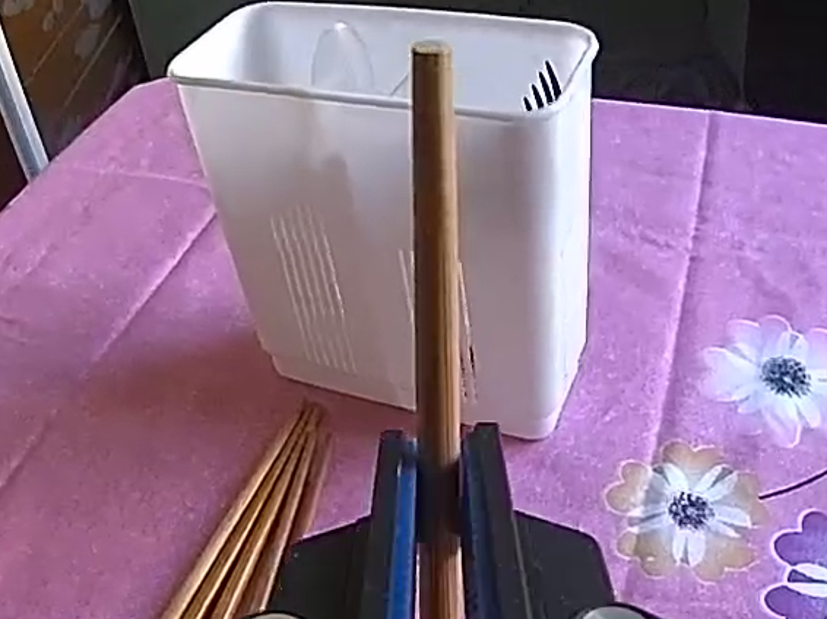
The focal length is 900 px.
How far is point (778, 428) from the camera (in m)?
0.35
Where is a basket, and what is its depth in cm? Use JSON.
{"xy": [338, 135], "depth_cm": 28.8}
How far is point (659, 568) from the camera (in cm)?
30.5
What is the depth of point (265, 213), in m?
0.33
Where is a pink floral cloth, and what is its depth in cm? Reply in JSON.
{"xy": [799, 457], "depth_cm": 33.3}
